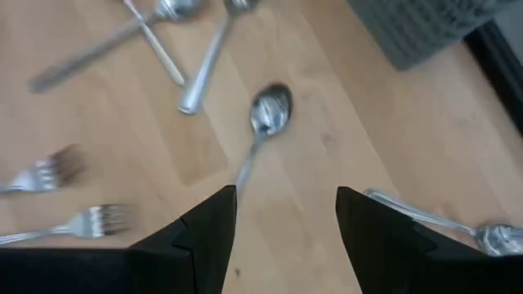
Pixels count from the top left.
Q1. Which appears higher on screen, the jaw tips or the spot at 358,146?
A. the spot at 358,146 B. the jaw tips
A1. A

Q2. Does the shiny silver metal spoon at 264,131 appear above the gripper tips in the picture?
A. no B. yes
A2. B

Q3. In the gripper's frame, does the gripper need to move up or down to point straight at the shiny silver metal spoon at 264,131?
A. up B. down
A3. B

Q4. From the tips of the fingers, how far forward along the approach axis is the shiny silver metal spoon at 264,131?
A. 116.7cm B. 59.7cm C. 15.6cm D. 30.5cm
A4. C

